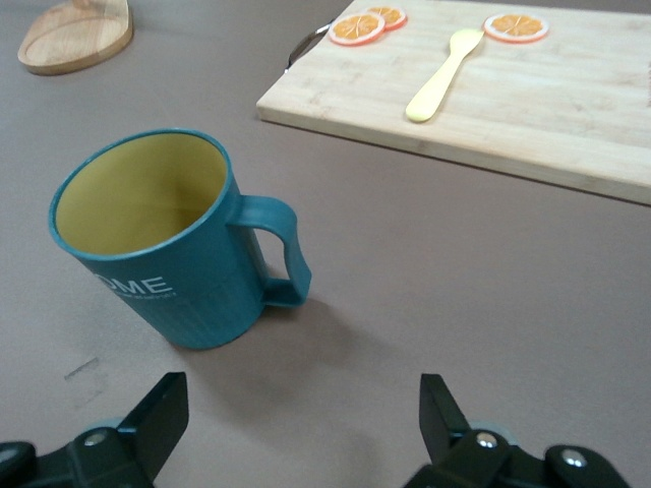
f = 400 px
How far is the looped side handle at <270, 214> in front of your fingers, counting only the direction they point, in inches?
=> approximately 0.8 inches
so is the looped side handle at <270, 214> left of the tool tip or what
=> yep
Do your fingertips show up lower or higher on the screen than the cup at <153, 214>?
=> lower
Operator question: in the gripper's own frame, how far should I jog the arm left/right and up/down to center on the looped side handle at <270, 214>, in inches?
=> left: 0.6 inches / up: 3.0 inches
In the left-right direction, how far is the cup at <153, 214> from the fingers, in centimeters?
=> left: 9.4 centimeters
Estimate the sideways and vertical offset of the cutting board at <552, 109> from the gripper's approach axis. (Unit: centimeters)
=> right: 18.3 centimeters / up: 15.7 centimeters
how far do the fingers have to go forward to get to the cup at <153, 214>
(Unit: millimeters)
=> approximately 76 millimeters
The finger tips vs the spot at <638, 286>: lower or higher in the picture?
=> lower
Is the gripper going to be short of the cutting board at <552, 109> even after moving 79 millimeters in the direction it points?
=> yep
